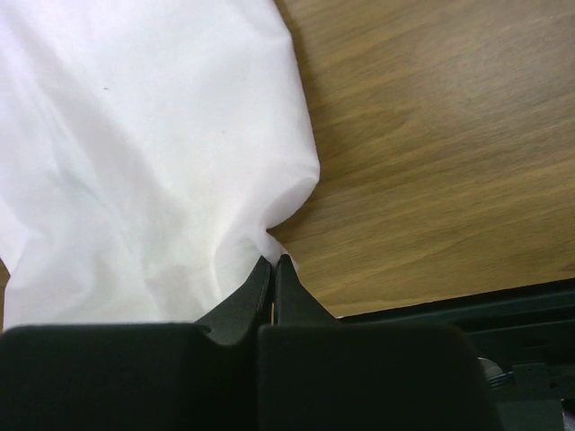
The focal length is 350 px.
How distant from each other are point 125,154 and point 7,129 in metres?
0.071

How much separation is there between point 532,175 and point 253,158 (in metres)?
0.128

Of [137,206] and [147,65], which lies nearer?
[147,65]

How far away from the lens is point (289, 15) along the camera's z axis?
14.1 centimetres

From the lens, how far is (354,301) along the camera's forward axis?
0.713 feet

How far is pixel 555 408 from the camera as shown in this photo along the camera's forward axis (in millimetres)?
234

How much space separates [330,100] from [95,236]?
16.9 cm

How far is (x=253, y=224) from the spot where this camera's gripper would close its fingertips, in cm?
3.6

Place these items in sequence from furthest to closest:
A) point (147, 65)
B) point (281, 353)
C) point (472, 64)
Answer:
1. point (147, 65)
2. point (472, 64)
3. point (281, 353)

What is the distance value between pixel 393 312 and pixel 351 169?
99mm

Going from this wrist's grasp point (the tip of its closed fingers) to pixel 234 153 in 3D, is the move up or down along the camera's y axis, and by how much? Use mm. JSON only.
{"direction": "up", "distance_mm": 51}

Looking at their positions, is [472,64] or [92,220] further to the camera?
[92,220]

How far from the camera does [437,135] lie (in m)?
0.155

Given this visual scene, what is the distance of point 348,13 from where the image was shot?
13.7 centimetres

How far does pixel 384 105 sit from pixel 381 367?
14.0cm

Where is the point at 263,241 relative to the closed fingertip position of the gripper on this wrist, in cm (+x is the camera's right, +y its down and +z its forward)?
(-0.6, -0.8, 2.0)

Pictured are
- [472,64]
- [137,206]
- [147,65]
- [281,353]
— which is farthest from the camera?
[137,206]

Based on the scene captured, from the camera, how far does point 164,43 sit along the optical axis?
0.156m

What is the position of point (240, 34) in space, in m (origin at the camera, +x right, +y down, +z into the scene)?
(-0.021, -0.077, 0.147)

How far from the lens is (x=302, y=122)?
157 millimetres

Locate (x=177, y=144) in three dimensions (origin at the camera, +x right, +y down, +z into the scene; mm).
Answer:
(-58, -38, 181)

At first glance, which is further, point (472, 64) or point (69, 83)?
point (69, 83)

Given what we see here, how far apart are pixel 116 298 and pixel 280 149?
0.161 m

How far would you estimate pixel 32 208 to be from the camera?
21.9 cm

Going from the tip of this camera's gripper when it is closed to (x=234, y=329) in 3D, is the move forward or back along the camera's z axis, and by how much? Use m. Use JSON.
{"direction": "back", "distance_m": 0.073}

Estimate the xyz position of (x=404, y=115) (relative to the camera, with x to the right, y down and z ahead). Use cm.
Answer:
(5.0, -4.4, 15.3)

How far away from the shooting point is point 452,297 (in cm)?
20.2
